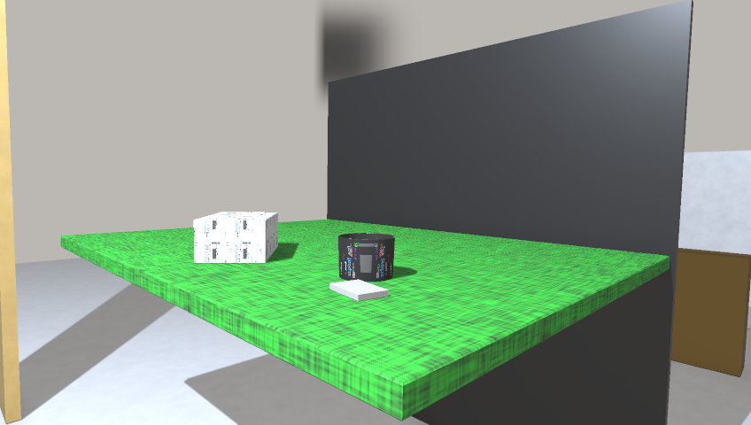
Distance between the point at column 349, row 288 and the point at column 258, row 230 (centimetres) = 27.7
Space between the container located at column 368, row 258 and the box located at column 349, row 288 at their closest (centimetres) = 2.4
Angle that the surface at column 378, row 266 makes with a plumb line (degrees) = 2
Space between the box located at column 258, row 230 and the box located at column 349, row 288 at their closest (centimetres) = 22.8
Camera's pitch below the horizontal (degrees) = 4
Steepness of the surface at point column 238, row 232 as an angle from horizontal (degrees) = 90
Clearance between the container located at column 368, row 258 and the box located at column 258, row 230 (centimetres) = 15.9
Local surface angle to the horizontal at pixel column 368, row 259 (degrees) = 88
